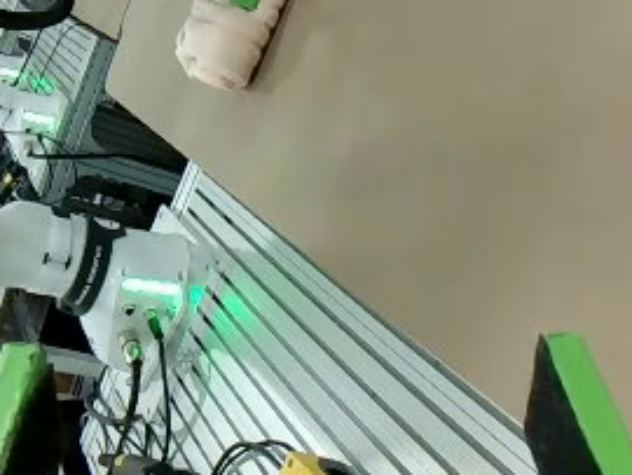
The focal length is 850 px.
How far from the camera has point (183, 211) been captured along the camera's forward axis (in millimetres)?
1183

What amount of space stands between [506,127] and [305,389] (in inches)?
17.15

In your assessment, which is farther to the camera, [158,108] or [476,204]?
[158,108]

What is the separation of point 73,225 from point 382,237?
0.607 meters

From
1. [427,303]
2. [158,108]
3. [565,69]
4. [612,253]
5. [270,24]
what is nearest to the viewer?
[612,253]

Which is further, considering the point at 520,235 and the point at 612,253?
the point at 520,235

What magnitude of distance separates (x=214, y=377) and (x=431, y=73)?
1.836 feet

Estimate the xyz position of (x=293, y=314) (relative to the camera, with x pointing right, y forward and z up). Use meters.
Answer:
(-0.023, 0.880, -0.080)

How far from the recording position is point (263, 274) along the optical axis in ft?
3.141

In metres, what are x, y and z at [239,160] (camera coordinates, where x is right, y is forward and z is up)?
(-0.066, 0.739, 0.067)

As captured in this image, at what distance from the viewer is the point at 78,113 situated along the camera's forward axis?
199.9 centimetres

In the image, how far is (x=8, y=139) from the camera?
7.035ft

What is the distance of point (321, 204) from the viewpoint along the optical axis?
61.0 centimetres

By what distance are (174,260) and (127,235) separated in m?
0.070

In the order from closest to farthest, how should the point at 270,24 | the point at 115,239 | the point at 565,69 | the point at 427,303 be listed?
1. the point at 565,69
2. the point at 427,303
3. the point at 270,24
4. the point at 115,239

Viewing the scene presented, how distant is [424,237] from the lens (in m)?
0.503

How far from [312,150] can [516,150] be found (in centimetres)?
21.6

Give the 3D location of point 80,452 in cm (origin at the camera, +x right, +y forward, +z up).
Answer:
(-37.1, 129.3, -34.8)

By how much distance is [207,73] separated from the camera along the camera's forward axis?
0.742 meters

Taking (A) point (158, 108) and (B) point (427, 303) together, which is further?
(A) point (158, 108)

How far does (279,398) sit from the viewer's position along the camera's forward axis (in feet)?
2.812

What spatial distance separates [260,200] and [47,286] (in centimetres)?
46.1

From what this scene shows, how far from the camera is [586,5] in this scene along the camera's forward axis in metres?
0.432
